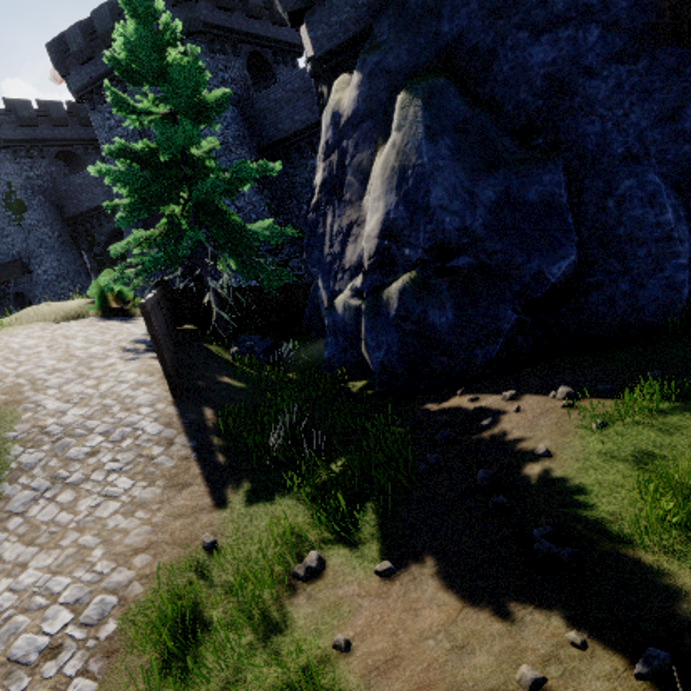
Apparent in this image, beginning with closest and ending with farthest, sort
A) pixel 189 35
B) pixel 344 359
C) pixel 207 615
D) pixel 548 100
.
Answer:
pixel 207 615, pixel 548 100, pixel 344 359, pixel 189 35

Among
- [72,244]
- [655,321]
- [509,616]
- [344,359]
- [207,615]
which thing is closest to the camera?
[509,616]

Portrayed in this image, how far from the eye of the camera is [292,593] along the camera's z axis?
19.0 ft

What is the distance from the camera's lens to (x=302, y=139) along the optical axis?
28.3 metres

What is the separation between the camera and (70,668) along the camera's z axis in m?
5.35

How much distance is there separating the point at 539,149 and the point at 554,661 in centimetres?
936

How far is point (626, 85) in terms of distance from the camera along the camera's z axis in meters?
10.4

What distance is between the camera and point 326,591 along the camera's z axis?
5.66 meters

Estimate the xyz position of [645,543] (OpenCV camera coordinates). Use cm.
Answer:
(274, 181, 484)

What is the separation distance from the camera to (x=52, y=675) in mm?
5317

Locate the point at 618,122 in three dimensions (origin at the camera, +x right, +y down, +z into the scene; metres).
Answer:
(5.29, -4.30, 10.36)

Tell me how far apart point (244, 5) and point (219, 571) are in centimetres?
3309

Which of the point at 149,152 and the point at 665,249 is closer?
the point at 665,249

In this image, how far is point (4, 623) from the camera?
6.12 m

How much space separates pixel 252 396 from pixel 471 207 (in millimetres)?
5880

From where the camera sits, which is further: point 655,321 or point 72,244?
point 72,244

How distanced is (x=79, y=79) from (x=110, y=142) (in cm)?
375

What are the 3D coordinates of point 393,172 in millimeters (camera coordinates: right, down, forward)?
(1022, -3684, 11457)

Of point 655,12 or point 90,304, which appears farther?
point 90,304

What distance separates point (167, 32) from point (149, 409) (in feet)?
34.0

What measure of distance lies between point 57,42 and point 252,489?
114ft

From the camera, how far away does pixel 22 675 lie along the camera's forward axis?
5.38 meters

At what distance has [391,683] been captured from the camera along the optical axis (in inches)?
171
